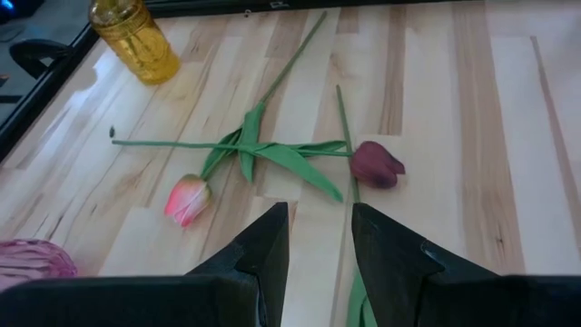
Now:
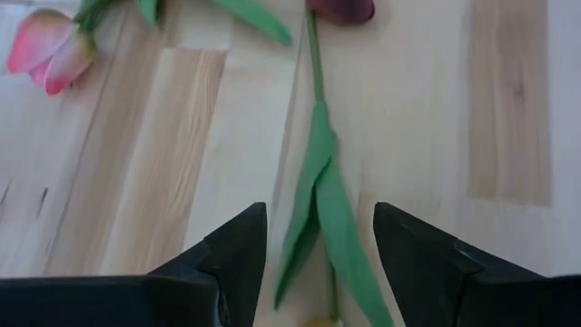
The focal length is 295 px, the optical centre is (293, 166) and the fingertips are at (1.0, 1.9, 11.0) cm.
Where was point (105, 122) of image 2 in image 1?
[213, 247]
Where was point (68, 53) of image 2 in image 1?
[198, 200]
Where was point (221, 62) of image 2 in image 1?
[293, 208]
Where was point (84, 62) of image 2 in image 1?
[205, 204]
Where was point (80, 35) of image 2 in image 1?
[206, 189]
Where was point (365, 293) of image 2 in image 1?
out of view
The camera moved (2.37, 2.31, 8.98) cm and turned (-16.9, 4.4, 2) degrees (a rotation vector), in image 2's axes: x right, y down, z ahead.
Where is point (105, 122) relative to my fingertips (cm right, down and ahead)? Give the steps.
In image 1: (213, 247)
Lens distortion: small
Without the rotation = (213, 247) rotated by (16.9, -4.4, -2) degrees = (193, 162)
Shift in x = 193 - 105 = 88 px
Pixels from centre = 193 - 293 = -100 px
Depth = (focal length * move right - pixels from centre * move ahead) / shift = (295 * 2.37 - (-100) * 8.98) / 88 = (699.15 - (-898)) / 88 = 1597.15 / 88 = 18.1 cm
Right of the camera = (x - centre x) * depth / focal length = (105 - 293) * 18.1 / 295 = -11.5 cm
Down from the camera = (y - centre y) * depth / focal length = (122 - 166) * 18.1 / 295 = -2.7 cm
Offset = (right, down, depth) - fingertips = (-11.5, -2.7, 18.1) - (1.0, 1.9, 11.0) = (-12.5, -4.6, 7.1) cm
Is that point where the fingertips would close? no
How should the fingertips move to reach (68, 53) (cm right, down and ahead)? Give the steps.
In image 1: (198, 200)
Lens distortion: small
Without the rotation = (198, 200) rotated by (16.9, -4.4, -2) degrees = (171, 116)
Shift in x = 171 - 68 = 103 px
Pixels from centre = 171 - 293 = -122 px
Depth = (focal length * move right - pixels from centre * move ahead) / shift = (295 * 2.37 - (-122) * 8.98) / 103 = (699.15 - (-1095.56)) / 103 = 1794.71 / 103 = 17.4 cm
Right of the camera ≈ -13.4 cm
Down from the camera ≈ -6.8 cm
Offset = (right, down, depth) - fingertips = (-13.4, -6.8, 17.4) - (1.0, 1.9, 11.0) = (-14.4, -8.7, 6.4) cm
Is that point where the fingertips would close? no
